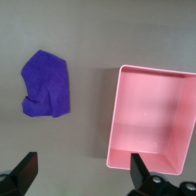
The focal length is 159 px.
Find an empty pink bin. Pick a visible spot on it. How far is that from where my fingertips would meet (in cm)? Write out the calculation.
Where the fingertips would meet: at (85, 156), depth ≈ 16.4 cm
Empty pink bin: at (154, 118), depth ≈ 56.2 cm
Forward = object depth − fingertip depth = 56.2 − 16.4 = 39.8 cm
Right of the fingertips ≈ 21.9 cm
Down from the fingertips ≈ 1.2 cm
Straight-line distance = √(forward² + right² + down²) = √(39.8² + 21.9² + 1.2²) = 45.4 cm
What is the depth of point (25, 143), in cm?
60.4
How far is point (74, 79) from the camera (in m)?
0.542
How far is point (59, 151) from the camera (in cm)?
60.7
